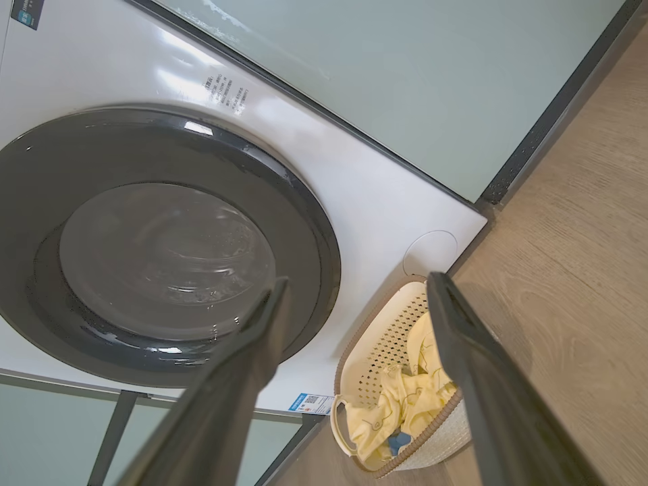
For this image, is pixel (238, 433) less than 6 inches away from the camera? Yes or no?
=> yes
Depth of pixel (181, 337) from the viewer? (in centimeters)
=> around 60.6 centimeters
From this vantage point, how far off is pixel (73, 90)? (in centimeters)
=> around 38.6 centimeters
